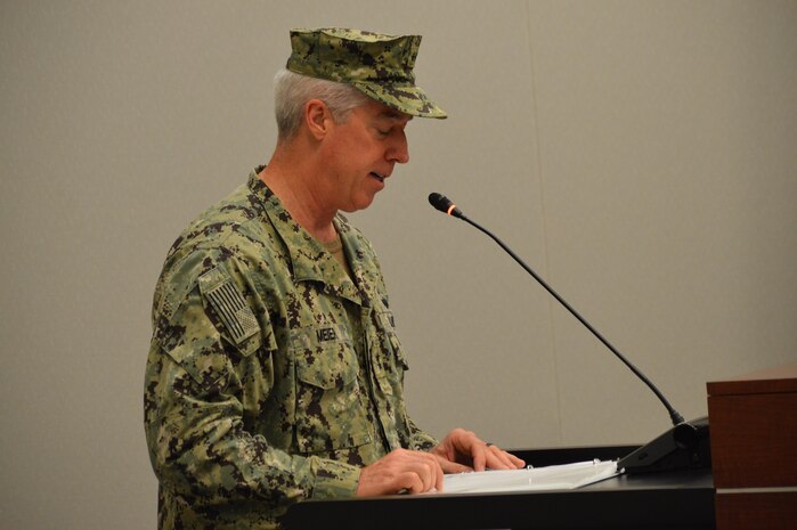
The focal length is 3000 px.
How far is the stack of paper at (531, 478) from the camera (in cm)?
384.8
